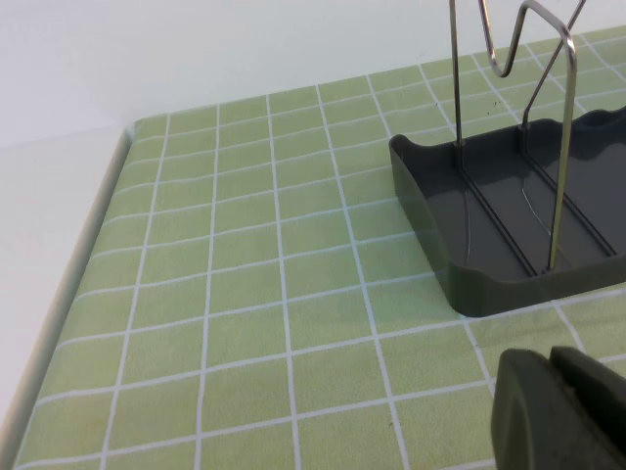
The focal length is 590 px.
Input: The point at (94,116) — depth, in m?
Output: 0.56 m
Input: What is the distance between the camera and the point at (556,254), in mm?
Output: 335 mm
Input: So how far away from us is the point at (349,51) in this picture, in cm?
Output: 54 cm
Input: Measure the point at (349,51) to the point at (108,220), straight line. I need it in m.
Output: 0.26 m
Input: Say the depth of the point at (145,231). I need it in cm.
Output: 42 cm
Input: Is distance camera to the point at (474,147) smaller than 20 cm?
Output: No
